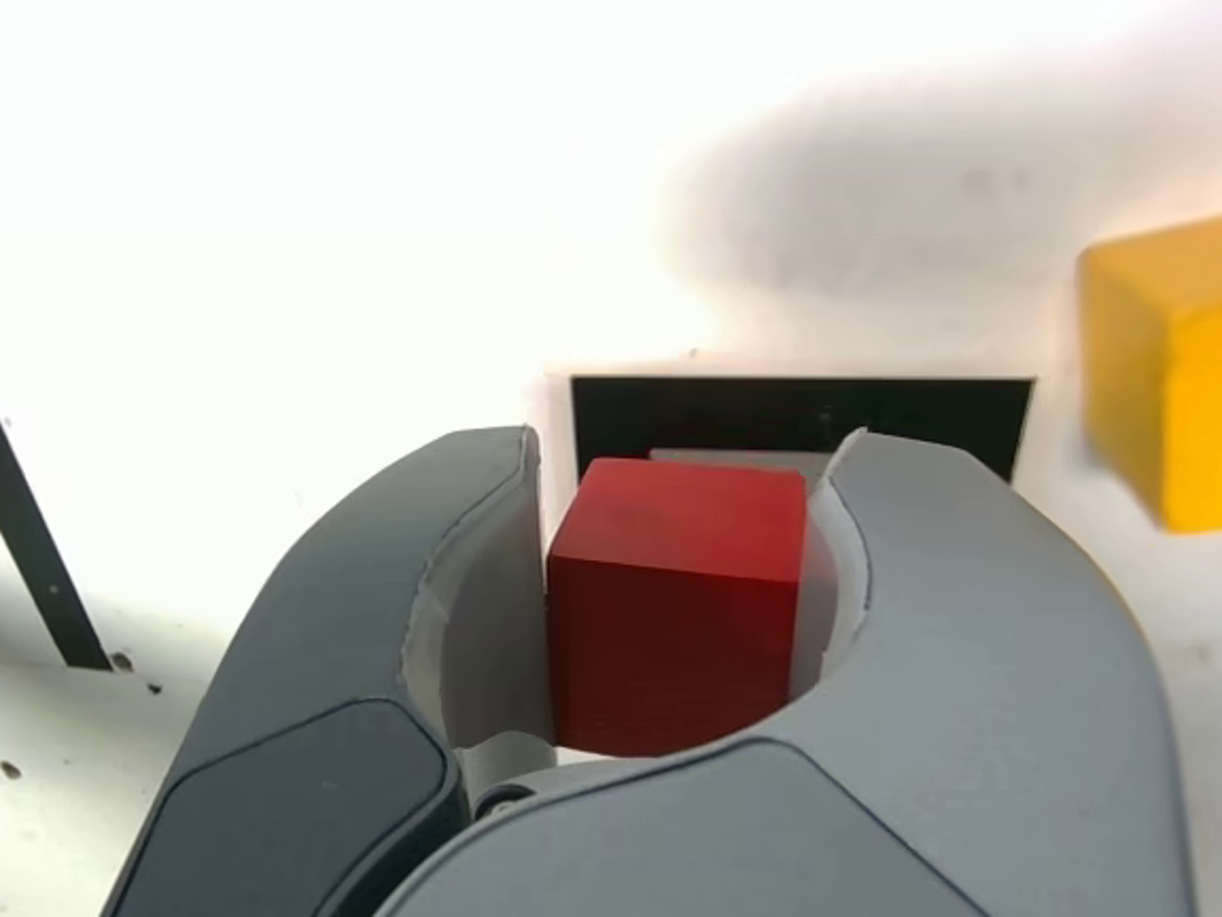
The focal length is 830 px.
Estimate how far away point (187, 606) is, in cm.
25.9
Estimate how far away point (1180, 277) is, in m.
0.133
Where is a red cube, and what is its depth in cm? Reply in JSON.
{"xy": [673, 669], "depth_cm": 12.3}
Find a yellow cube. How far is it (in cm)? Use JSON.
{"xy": [1153, 285], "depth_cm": 13.4}
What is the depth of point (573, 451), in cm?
20.1
